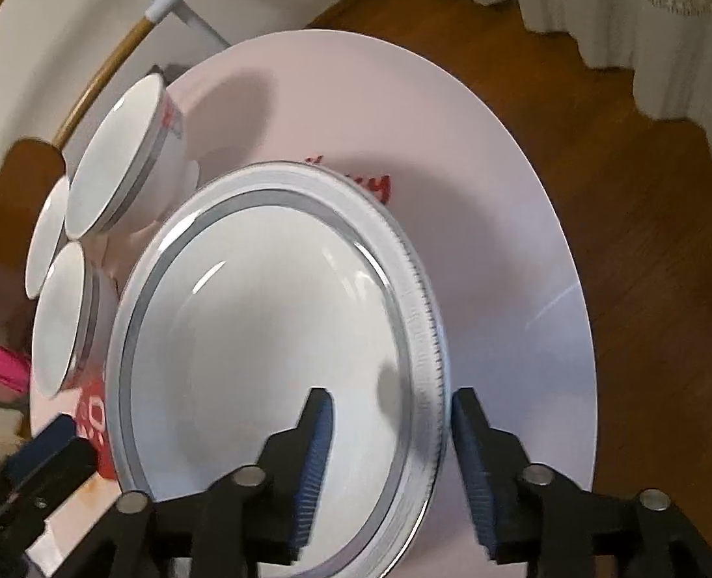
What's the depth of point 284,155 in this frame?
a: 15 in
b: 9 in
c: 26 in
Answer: b
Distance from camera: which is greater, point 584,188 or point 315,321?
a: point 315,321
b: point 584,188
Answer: b
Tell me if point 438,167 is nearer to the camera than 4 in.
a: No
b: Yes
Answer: a
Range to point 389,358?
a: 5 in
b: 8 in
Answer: a
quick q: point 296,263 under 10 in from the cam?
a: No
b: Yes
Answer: b
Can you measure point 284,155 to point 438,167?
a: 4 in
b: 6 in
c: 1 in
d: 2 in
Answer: a
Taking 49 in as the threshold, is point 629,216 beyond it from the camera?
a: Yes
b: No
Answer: b
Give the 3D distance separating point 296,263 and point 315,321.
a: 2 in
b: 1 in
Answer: b
